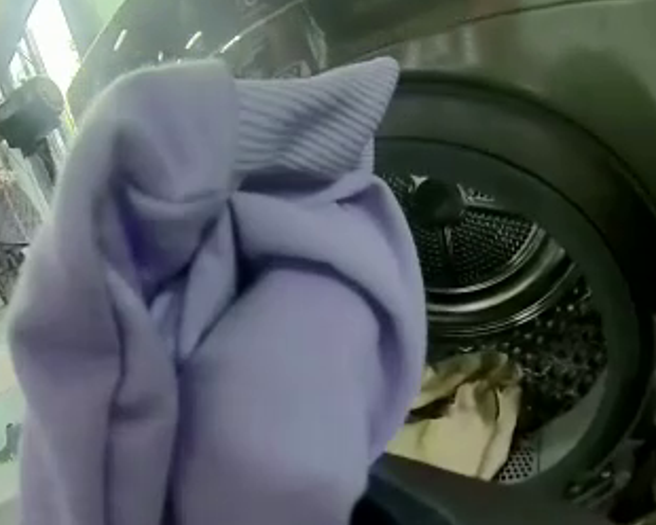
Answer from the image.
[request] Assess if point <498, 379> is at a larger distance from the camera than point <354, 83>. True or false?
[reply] True
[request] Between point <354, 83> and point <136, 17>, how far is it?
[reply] 8.6 inches
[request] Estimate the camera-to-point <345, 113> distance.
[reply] 4.1 inches
